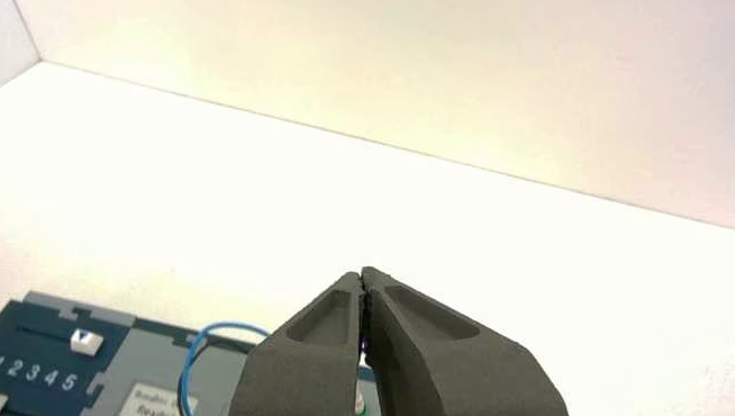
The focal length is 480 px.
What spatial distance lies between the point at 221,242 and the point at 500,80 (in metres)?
0.347

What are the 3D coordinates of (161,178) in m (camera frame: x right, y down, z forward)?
(-0.260, -0.038, 0.582)

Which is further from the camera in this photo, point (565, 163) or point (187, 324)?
point (565, 163)

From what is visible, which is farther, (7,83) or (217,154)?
(7,83)

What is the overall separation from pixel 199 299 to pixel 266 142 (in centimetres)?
24.9

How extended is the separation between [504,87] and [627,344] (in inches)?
10.92

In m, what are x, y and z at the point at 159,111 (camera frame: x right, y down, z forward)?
(-0.305, -0.141, 0.675)

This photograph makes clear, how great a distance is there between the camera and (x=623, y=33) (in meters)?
0.447

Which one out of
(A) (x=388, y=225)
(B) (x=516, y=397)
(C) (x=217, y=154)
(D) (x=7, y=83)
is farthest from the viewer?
(D) (x=7, y=83)

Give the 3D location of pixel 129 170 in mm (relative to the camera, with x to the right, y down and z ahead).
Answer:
(-306, -49, 591)

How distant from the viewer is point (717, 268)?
511 millimetres

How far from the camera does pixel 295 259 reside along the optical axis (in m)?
0.502

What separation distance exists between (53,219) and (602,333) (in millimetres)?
597

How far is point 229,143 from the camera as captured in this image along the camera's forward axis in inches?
24.80

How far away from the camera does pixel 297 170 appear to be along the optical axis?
0.598m

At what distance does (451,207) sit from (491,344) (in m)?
0.477

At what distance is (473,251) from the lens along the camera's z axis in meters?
0.517

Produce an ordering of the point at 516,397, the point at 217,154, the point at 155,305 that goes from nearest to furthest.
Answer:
1. the point at 516,397
2. the point at 155,305
3. the point at 217,154

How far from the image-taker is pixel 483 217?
0.550 metres

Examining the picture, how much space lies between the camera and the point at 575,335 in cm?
45.4

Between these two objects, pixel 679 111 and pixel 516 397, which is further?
pixel 679 111

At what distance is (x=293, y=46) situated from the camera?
0.576m

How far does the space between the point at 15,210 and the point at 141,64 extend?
280 mm
